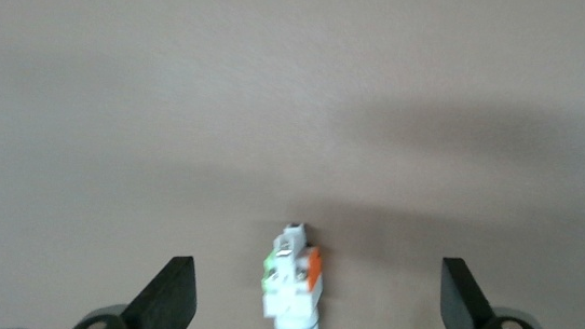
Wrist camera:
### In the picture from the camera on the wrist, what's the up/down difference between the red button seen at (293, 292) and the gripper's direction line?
0.050 m down

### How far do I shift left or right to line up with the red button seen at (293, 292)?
0.021 m to the left

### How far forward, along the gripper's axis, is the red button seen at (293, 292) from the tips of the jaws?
0.088 m

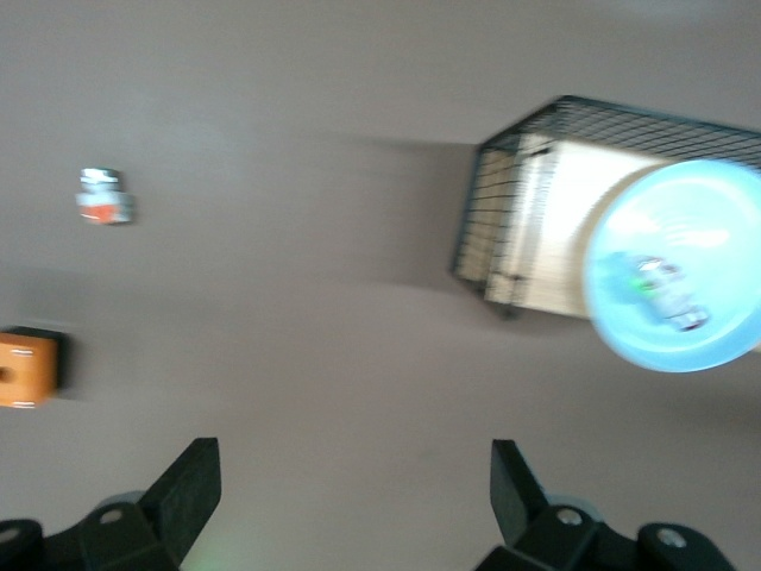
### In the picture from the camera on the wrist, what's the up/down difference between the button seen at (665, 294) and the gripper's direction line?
0.040 m up

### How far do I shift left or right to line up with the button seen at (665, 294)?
0.245 m to the right

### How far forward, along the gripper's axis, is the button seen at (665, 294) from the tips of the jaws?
0.223 m

